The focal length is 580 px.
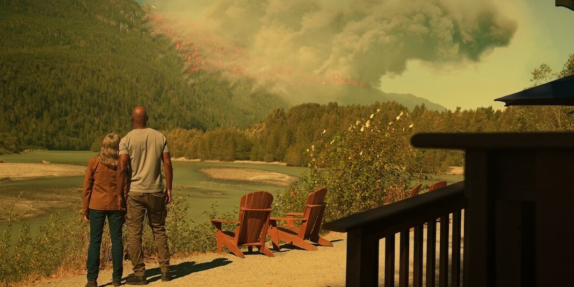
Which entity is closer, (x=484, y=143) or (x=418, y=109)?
(x=484, y=143)

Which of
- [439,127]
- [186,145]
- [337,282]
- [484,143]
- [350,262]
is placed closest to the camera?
[484,143]

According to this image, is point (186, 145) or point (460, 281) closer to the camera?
point (460, 281)

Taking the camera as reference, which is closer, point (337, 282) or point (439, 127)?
point (337, 282)

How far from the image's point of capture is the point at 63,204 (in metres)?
35.1

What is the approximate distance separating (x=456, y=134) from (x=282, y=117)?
146ft

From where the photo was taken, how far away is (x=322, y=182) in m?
12.0

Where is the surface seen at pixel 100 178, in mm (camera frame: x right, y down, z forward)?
(-1883, 353, 5947)

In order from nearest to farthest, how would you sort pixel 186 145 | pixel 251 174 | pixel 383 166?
pixel 383 166
pixel 251 174
pixel 186 145

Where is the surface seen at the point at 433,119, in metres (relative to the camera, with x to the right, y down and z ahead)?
(9.52, -1.58, 37.90)

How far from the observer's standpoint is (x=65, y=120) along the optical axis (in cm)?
7254

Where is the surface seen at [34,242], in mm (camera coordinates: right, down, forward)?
(-3705, 1455, 8647)

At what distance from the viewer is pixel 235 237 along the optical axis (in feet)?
26.0

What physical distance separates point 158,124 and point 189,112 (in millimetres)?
6065

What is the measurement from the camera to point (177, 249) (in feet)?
31.0

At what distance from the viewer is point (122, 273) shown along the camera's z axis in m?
6.73

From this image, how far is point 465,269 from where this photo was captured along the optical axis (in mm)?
2413

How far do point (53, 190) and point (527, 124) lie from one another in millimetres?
35043

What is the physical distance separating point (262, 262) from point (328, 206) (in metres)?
4.40

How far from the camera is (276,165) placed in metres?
45.9

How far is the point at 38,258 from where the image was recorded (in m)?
8.28

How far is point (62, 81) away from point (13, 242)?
210 ft

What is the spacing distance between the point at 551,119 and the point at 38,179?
144 feet
